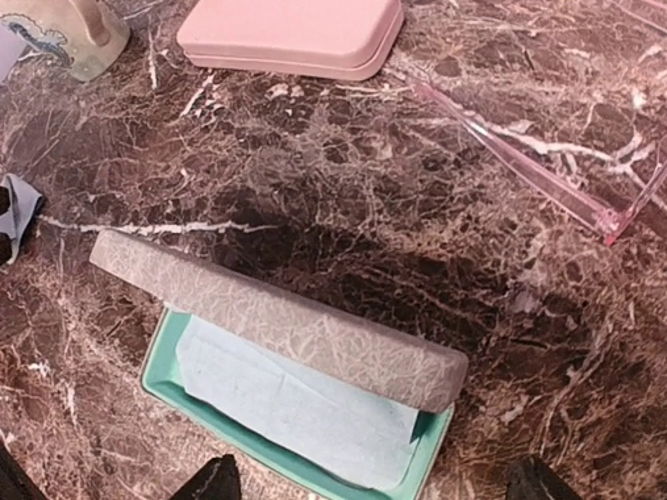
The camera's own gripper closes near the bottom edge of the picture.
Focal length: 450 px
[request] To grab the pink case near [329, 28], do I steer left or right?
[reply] left
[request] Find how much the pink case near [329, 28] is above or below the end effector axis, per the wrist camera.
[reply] 102 millimetres up
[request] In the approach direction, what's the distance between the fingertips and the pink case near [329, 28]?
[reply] roughly 220 millimetres
